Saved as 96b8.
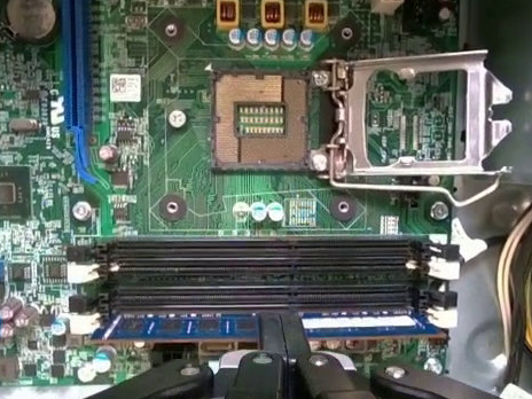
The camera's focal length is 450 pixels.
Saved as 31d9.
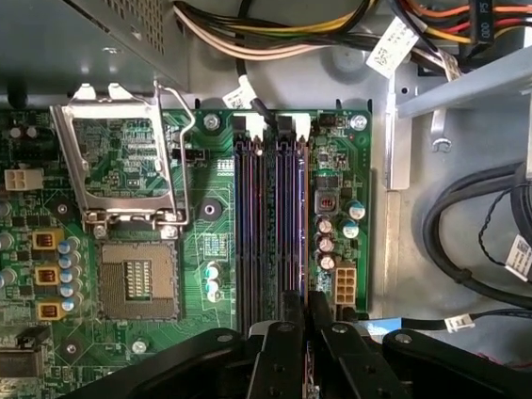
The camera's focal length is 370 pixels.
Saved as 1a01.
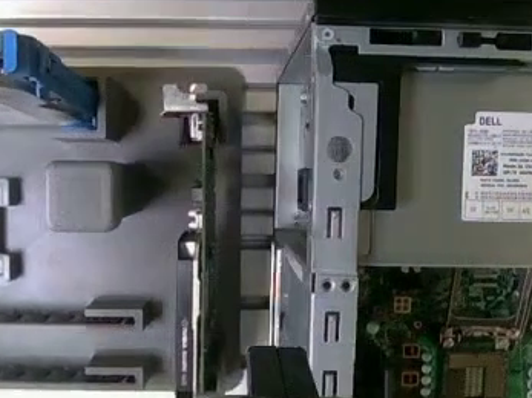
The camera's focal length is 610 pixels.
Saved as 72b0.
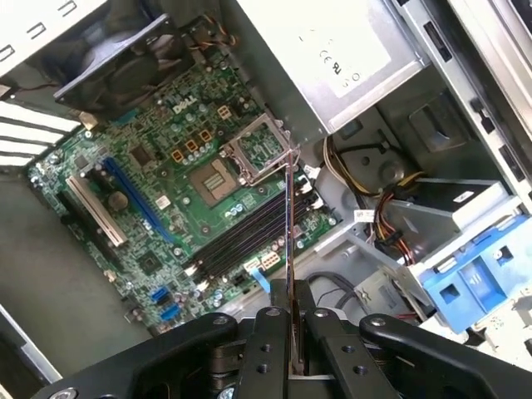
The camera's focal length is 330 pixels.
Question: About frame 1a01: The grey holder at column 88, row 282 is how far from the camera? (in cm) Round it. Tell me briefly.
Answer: Roughly 38 cm from the viewpoint.

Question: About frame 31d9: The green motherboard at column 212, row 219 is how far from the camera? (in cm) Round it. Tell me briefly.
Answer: Estimated at 19 cm.

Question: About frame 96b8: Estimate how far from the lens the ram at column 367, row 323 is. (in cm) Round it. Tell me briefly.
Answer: Estimated at 18 cm.

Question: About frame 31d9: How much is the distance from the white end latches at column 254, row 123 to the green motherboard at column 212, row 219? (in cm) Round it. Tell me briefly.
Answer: About 5 cm apart.

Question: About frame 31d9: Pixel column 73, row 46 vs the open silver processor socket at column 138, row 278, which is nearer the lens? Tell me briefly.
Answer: Pixel column 73, row 46 is nearer the lens.

